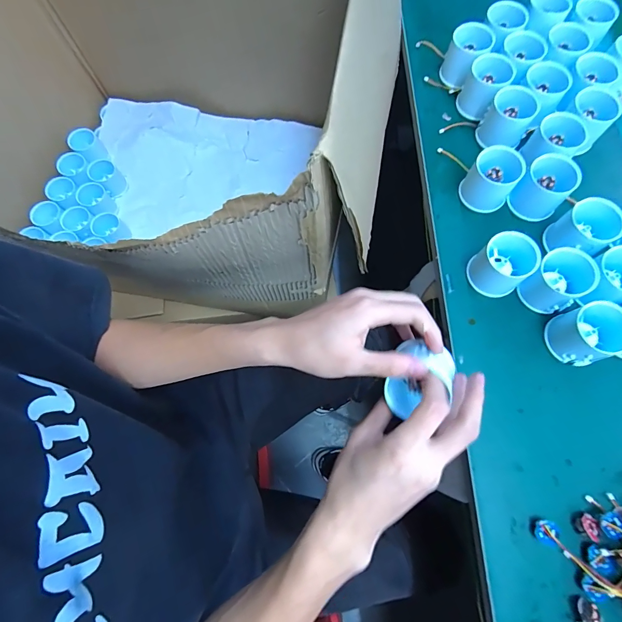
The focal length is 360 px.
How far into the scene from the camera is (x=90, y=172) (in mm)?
664

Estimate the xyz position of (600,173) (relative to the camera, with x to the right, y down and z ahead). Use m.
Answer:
(0.361, -0.171, 0.443)

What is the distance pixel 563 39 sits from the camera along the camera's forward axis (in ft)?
1.461

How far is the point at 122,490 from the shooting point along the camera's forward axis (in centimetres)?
28.7

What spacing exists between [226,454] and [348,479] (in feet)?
0.847

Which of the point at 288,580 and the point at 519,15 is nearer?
the point at 288,580

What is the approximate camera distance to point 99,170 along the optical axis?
67.0cm

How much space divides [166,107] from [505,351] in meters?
0.757

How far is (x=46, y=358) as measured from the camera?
0.257 meters

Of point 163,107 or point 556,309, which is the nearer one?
point 556,309

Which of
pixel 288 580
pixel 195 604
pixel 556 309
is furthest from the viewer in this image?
pixel 556 309

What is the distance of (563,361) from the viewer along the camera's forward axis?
368 mm

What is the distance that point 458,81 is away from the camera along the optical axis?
0.473m

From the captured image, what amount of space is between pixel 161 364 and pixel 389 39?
0.479 metres

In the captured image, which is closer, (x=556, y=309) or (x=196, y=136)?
(x=556, y=309)

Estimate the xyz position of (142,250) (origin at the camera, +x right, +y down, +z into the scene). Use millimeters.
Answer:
(-190, -68, 401)

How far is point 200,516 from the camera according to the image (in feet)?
1.221

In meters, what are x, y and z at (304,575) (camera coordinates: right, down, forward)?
(-0.005, 0.198, 0.267)

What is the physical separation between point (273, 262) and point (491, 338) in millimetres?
258

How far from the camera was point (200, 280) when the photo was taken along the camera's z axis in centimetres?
48.6

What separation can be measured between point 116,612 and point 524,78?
660 millimetres

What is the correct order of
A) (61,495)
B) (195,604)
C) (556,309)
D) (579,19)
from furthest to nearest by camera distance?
(579,19) → (556,309) → (195,604) → (61,495)

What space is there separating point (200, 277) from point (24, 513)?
31.3 cm
